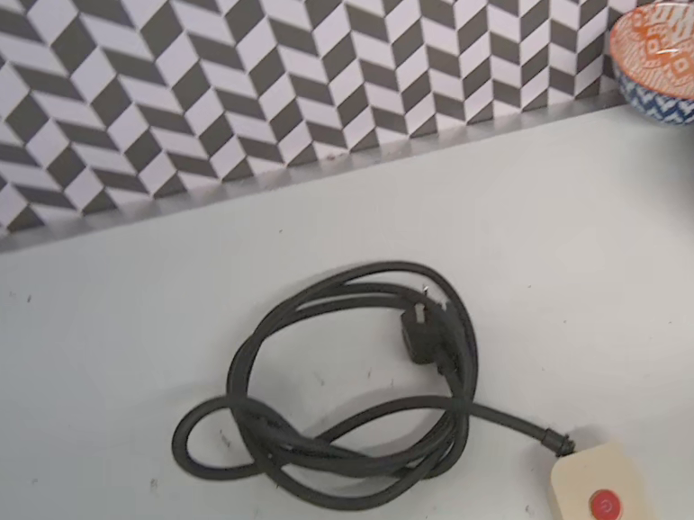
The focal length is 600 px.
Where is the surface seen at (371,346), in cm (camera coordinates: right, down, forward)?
(2.0, 5.4, 40.6)

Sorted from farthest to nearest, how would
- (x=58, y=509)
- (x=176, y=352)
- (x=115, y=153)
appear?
(x=115, y=153) > (x=176, y=352) > (x=58, y=509)

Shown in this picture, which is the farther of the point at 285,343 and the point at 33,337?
the point at 33,337

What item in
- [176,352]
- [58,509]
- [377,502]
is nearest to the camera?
[377,502]

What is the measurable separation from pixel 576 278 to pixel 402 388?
0.456 ft

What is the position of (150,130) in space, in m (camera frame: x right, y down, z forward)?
(-0.137, -0.090, 0.518)

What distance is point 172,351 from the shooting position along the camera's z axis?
44.4cm

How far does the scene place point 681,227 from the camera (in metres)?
0.40

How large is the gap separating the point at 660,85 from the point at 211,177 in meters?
0.39

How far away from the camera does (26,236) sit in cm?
55.9

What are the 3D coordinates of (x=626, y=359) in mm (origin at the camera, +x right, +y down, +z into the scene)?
(177, 60, 353)

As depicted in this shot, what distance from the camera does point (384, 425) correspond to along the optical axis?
1.221 ft

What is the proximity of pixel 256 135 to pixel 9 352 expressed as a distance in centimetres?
21.6

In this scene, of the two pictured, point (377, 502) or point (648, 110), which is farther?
point (648, 110)

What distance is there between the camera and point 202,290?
0.47 metres

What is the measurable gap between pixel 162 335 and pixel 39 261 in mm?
123

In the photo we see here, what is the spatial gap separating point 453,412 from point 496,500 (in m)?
0.05

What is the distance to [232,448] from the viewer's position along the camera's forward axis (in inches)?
15.41

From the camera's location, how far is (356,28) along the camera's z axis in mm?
470

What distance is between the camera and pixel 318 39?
1.556ft

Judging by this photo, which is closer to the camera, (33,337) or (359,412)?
(359,412)

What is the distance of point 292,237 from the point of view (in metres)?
0.48

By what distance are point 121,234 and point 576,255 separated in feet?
1.12
